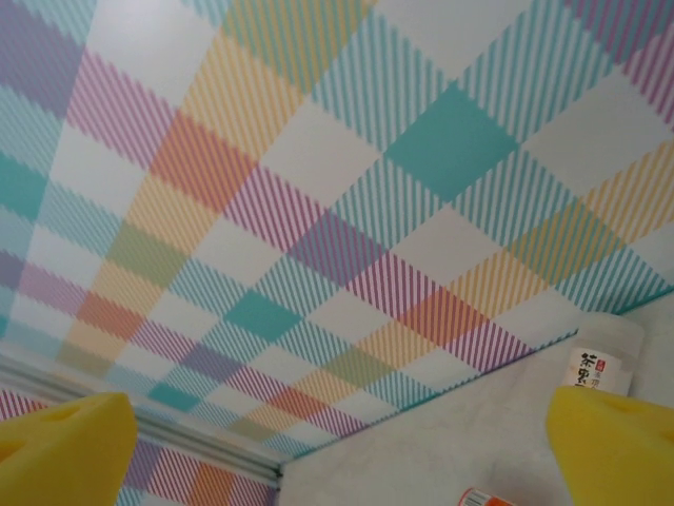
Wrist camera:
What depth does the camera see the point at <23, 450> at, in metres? about 0.067 metres
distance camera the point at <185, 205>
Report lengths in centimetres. about 46.2 centimetres
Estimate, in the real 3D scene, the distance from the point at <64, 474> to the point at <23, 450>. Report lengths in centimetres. about 0.9 centimetres
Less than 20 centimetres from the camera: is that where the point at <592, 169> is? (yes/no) no
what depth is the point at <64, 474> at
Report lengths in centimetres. about 7.1 centimetres
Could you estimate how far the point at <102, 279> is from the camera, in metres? about 0.573 metres
